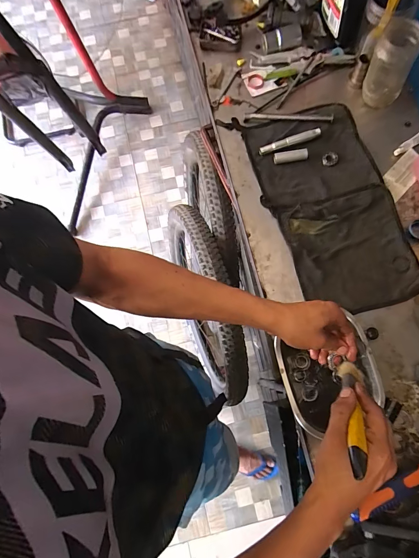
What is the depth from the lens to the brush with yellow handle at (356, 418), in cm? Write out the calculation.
Edges: (348, 361), (364, 477)
True span across the line of sight ≈ 14.2 cm
Span in the image = √((364 − 348)² + (477 − 361)²) = 117 px
Focal length ≈ 300 px
Distance from the camera = focal length × true span / span in the image = 300 × 14.2 / 117 = 36.4 cm
